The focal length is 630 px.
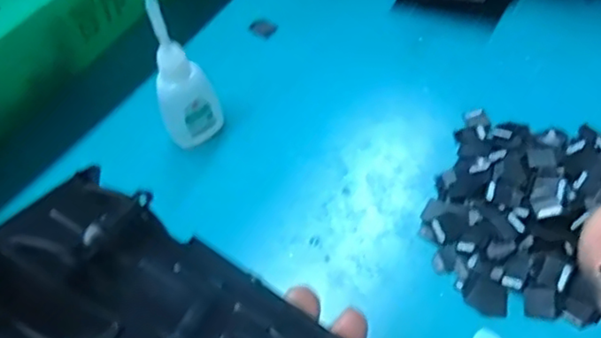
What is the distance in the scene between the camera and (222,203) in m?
0.36

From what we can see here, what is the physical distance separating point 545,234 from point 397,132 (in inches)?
4.39

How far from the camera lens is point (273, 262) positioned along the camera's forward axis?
33.8cm

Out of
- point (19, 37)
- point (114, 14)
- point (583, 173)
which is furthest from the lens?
point (114, 14)

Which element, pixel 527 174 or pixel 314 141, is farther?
pixel 314 141

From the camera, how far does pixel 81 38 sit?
421 mm

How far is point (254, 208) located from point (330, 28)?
0.15 metres

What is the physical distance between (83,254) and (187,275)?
0.04 meters

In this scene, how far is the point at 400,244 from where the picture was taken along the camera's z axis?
333mm

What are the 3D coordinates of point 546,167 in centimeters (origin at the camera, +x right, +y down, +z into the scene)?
(13.3, -0.1, 33.3)

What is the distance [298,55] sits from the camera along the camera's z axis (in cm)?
43.2

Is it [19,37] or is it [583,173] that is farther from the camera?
[19,37]

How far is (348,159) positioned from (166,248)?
0.574 ft

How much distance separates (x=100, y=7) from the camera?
0.42 metres

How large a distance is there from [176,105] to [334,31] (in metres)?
0.13

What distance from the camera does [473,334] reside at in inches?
11.68

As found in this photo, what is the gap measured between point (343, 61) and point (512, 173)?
144mm

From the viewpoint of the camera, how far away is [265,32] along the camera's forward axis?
0.45 meters

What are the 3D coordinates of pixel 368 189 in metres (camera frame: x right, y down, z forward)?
(0.039, 0.012, 0.359)

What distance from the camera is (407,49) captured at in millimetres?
421

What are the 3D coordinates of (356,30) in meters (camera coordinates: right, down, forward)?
(0.038, -0.095, 0.433)

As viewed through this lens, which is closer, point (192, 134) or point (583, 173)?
point (583, 173)

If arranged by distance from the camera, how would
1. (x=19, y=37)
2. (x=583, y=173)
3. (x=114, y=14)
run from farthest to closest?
(x=114, y=14) → (x=19, y=37) → (x=583, y=173)
